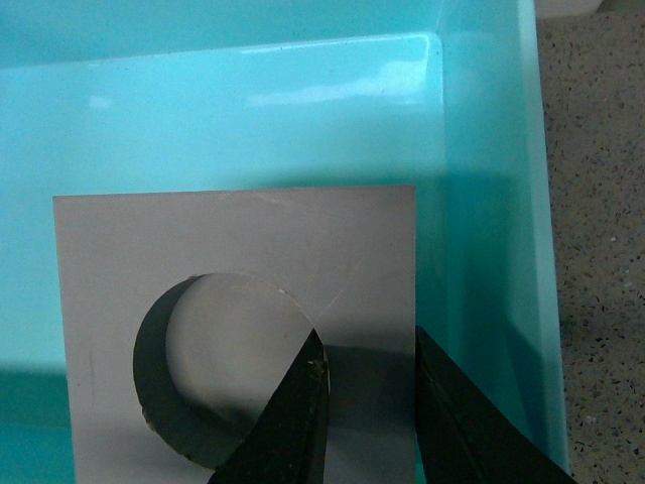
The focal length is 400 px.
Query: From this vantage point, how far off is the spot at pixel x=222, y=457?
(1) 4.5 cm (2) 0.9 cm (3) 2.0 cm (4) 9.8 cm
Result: (4)
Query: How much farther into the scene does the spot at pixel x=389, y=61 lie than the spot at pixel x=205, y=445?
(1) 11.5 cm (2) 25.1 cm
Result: (1)
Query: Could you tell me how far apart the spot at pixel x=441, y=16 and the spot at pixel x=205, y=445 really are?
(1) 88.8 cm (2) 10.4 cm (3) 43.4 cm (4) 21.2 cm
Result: (4)
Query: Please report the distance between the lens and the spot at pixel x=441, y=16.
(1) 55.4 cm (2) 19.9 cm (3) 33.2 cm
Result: (2)
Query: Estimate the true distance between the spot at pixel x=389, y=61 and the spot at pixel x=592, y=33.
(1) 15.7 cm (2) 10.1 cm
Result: (2)
